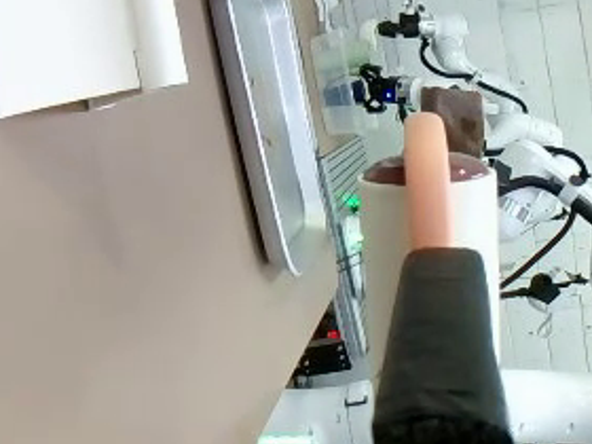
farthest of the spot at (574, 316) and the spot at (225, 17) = spot at (574, 316)
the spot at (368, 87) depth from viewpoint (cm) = 226
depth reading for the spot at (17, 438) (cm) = 37
